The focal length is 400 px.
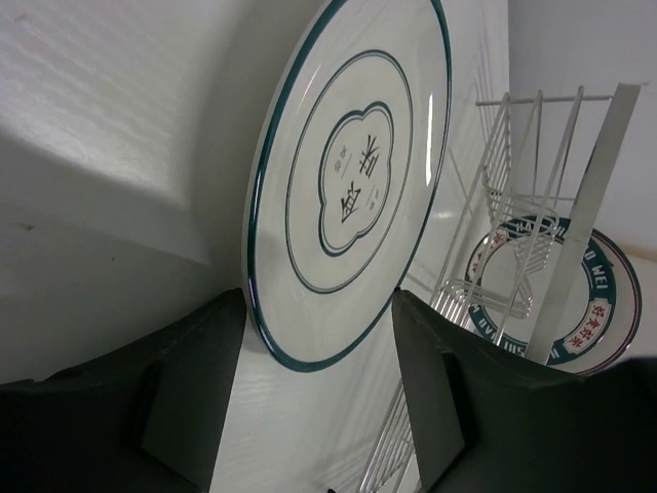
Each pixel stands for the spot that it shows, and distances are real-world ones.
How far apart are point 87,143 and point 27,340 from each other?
0.157 ft

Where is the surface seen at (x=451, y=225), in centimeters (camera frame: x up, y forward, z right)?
(2.2, 40.9, 12.1)

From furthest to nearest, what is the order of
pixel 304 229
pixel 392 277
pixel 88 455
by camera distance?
pixel 392 277
pixel 304 229
pixel 88 455

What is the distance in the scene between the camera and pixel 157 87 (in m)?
0.10

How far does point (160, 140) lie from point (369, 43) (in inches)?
4.27

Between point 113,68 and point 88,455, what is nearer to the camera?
point 88,455

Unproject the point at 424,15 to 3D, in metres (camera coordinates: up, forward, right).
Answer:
(0.122, 0.211, 0.049)

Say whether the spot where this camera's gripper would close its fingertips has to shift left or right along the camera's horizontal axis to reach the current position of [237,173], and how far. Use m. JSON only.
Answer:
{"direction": "left", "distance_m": 0.025}

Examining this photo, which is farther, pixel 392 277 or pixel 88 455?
pixel 392 277

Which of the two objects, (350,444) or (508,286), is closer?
(350,444)

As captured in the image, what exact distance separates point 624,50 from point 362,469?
52.5cm

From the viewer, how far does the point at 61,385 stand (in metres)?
0.06

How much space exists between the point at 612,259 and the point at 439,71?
1.237ft

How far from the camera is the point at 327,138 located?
16.7 cm

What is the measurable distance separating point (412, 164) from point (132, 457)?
22.5 cm

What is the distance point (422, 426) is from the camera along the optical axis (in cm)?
9.8

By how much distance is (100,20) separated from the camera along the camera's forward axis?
86 mm

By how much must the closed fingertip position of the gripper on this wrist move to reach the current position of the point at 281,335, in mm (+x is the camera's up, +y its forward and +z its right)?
(-21, 29, -16)

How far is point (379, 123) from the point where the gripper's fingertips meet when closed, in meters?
0.10

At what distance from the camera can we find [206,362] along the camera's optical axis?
0.341 ft

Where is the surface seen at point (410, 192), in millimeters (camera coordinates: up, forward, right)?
(36, 267, 52)

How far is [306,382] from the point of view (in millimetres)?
228

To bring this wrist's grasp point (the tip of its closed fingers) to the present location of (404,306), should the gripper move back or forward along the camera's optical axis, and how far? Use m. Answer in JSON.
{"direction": "back", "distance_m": 0.027}

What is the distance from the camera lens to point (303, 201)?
0.16 metres

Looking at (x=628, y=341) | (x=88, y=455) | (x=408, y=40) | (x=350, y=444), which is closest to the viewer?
(x=88, y=455)

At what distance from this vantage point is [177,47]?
10.2cm

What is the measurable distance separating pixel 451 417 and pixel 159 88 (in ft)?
0.33
